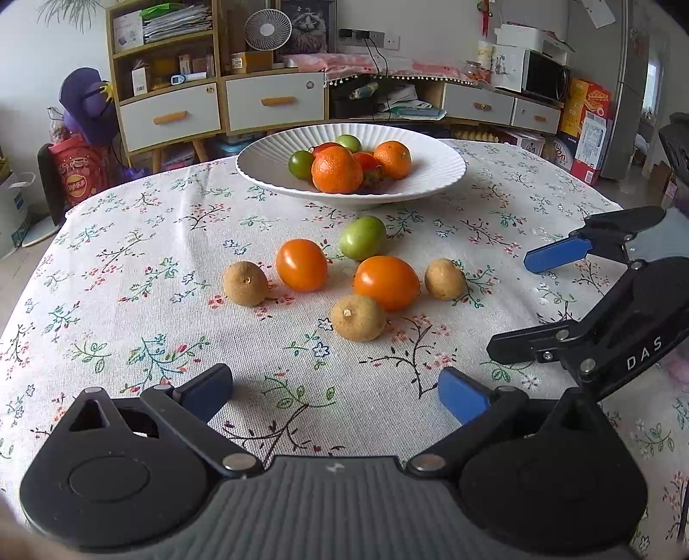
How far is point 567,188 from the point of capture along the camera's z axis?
1.176 ft

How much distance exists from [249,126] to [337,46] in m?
0.587

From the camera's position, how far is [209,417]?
0.117m

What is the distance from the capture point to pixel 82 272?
208 mm

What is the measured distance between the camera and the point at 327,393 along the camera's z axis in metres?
0.143

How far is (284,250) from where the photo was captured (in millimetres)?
186

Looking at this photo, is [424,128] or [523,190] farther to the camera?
[424,128]

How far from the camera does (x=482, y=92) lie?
1.154 meters

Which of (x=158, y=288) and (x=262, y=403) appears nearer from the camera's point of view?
(x=262, y=403)

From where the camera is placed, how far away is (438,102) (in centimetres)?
116.3

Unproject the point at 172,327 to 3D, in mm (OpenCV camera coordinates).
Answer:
(-94, 19, 170)

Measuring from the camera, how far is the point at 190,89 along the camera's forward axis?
0.834m

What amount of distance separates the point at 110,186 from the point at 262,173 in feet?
3.793

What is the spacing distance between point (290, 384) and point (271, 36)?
1.257 metres

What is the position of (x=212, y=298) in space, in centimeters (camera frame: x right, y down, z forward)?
(-7.6, 0.2, 18.9)

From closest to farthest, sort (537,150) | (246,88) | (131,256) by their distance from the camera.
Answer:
(131,256) → (246,88) → (537,150)

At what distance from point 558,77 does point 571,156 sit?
20.25 inches

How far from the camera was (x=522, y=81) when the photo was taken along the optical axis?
113.3 centimetres

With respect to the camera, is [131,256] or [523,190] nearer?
[131,256]

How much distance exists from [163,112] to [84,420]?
44.91 inches

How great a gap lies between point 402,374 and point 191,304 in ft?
0.429

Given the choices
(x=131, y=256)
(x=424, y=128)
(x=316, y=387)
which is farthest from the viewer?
(x=424, y=128)

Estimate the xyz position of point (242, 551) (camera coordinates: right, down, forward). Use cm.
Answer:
(-1.3, 3.7, 3.4)
